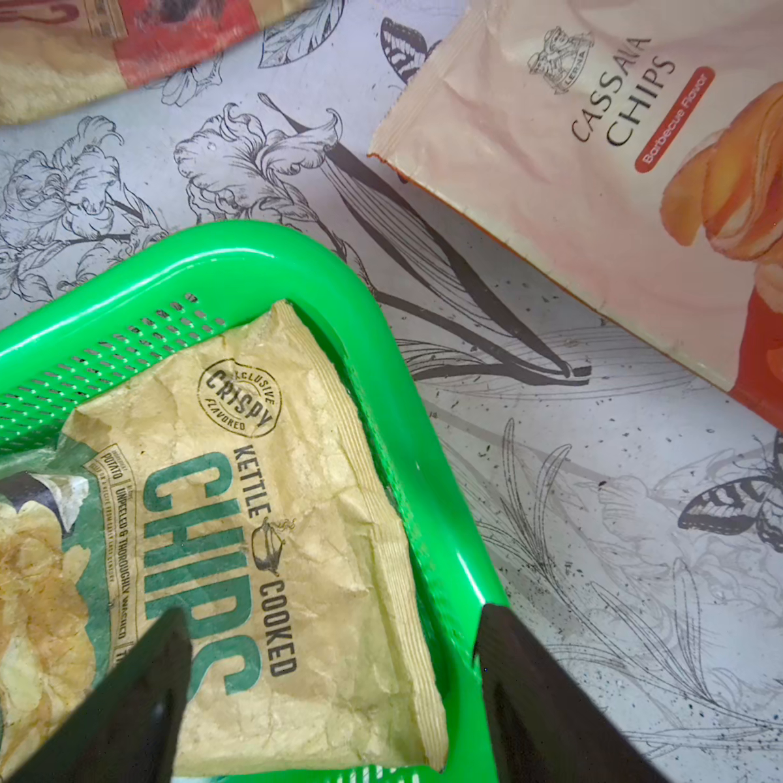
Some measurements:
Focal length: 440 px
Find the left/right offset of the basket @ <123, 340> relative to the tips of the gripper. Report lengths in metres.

left 0.096 m

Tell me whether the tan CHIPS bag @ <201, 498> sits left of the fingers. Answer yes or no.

yes

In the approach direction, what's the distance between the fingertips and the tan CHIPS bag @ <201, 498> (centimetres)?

12.5 cm

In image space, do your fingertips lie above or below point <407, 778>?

above

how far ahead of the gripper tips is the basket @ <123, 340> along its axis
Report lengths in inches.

4.7 in

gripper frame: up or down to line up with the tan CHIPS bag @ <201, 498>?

down

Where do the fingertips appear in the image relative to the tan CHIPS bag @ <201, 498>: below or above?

below

